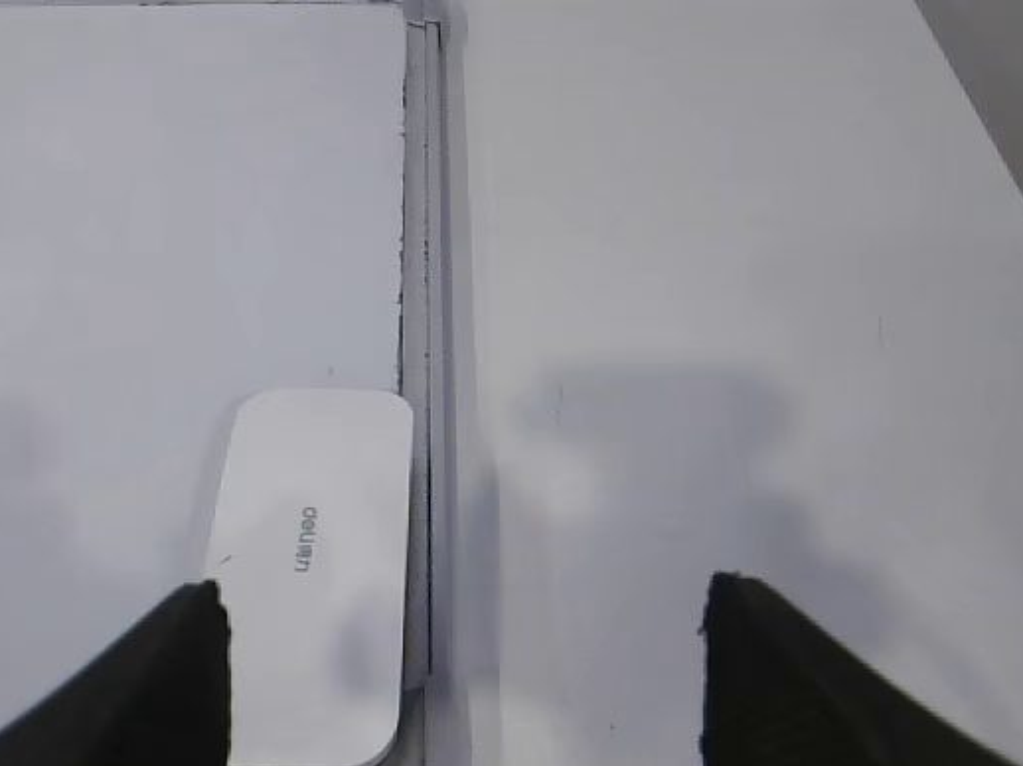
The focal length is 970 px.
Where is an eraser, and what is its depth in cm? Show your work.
Location: (314, 573)
Endpoints: (215, 578), (406, 587)
Apparent size = √((406 - 215)² + (587 - 578)²) = 191 px
Physical size ≈ 5.6 cm
Distance from the camera = focal length × physical size / apparent size = 970 × 5.6 / 191 = 28.4 cm
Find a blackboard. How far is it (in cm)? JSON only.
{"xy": [76, 237], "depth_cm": 42.2}
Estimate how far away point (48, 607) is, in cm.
31.9
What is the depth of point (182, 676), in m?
0.10
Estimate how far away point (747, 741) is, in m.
0.10
